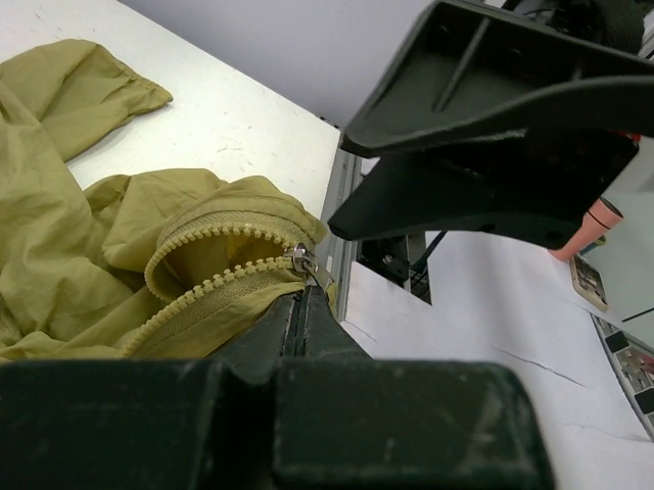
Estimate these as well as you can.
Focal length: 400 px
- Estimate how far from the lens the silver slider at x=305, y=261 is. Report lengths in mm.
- 138 mm
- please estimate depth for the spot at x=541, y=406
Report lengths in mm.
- 478 mm
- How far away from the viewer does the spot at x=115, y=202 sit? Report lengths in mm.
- 334 mm
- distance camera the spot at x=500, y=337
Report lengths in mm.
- 531 mm
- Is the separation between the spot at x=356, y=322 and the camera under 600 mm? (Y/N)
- Y
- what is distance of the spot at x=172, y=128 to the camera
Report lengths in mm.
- 464 mm
